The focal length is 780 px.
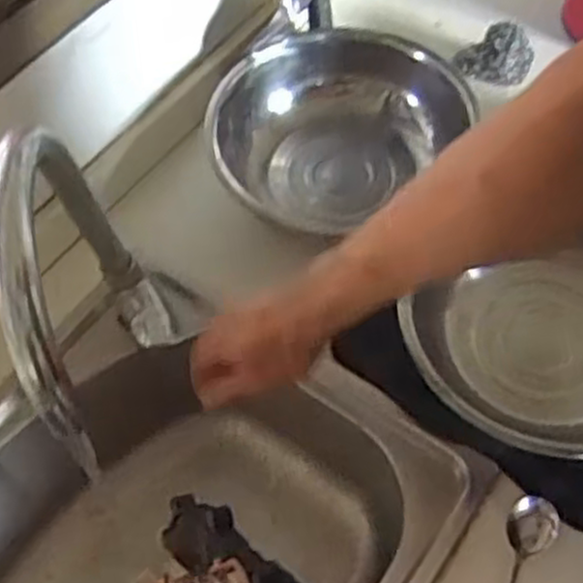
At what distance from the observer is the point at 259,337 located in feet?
1.82

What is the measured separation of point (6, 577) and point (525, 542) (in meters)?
0.51

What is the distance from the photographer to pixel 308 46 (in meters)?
0.84

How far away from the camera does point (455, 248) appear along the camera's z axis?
18.73 inches

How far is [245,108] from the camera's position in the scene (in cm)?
83.0

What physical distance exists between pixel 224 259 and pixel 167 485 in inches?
10.04

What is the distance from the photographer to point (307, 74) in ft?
2.76

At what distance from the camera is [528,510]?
0.61m

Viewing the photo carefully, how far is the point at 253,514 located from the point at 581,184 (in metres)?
0.55

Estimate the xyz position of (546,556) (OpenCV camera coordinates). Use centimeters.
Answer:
(20.3, 21.1, 60.7)

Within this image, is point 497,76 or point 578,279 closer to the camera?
point 578,279

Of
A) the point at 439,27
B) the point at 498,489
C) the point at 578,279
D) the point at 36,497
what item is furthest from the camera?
the point at 439,27

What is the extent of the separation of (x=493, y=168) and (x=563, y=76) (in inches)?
2.43

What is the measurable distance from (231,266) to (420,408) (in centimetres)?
34.4

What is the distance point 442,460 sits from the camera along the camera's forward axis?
67.1 centimetres

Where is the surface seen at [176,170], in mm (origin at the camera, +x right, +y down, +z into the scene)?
(-125, -132, 859)

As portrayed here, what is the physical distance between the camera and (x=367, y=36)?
0.84 meters

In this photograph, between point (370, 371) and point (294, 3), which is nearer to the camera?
point (294, 3)

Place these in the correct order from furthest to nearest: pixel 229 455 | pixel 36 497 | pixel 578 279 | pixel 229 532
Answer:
pixel 229 455 > pixel 36 497 > pixel 578 279 > pixel 229 532

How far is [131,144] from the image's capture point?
0.81 metres

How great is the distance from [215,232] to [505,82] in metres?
0.37

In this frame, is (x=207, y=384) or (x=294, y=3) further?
(x=294, y=3)

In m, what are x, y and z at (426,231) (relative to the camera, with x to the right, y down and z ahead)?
(0.083, -0.037, 0.476)
